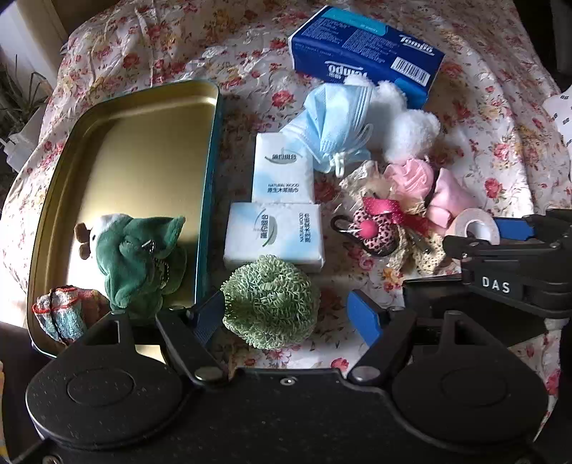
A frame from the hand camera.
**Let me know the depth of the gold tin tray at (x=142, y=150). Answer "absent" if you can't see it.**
Approximately 25.9 cm.

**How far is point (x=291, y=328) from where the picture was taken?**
Approximately 15.3 cm.

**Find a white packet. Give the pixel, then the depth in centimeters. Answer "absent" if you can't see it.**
(x=284, y=172), 22.2 cm

